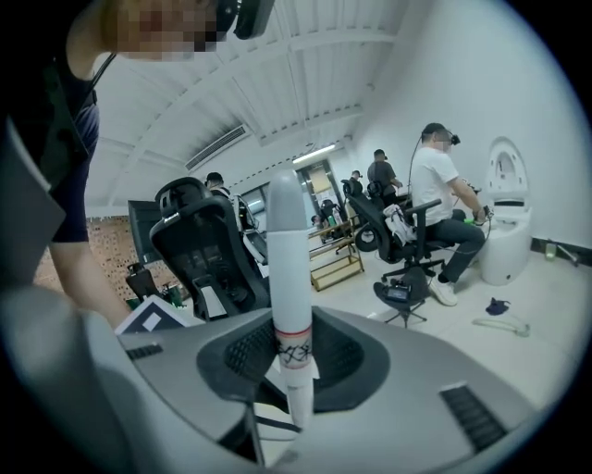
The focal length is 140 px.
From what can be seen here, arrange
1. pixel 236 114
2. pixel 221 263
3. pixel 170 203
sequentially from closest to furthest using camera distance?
pixel 170 203 → pixel 221 263 → pixel 236 114

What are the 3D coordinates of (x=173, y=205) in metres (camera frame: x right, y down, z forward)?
(-0.511, -0.127, 0.473)

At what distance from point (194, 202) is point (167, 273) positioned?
3726 millimetres

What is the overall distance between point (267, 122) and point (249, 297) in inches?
116.05

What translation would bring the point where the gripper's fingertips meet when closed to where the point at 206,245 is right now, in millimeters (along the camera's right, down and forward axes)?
(-405, -3, 484)

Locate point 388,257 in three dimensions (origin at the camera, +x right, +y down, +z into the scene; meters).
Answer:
(0.764, 0.184, 1.000)

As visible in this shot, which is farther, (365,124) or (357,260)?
(365,124)

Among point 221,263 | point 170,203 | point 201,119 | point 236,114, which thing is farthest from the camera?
point 236,114

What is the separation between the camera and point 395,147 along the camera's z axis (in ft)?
6.357

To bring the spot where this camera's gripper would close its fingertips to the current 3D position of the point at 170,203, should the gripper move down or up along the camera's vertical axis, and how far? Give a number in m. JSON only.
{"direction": "up", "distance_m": 0.185}

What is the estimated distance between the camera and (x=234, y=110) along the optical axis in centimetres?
166.4

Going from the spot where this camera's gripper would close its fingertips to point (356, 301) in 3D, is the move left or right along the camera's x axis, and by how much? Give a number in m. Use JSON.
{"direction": "right", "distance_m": 0.588}

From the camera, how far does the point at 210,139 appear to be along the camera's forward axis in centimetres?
205.4

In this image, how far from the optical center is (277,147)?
3167 mm

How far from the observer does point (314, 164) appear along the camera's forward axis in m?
4.160

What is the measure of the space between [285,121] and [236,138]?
1.111 m

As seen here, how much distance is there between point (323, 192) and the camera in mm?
4269

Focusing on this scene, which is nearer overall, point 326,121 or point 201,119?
point 201,119

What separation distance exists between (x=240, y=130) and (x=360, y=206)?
221.1 centimetres

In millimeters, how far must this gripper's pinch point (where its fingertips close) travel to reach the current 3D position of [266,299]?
637

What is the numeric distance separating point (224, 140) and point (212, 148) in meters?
0.274

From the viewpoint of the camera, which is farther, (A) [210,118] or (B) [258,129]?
(B) [258,129]

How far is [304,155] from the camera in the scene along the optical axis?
325.4 cm

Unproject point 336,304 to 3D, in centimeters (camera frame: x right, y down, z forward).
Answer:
(40.7, 67.7, 125.7)

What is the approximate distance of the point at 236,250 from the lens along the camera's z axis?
599mm

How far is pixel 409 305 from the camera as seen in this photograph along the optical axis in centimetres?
53.5

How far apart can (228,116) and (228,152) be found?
736 millimetres
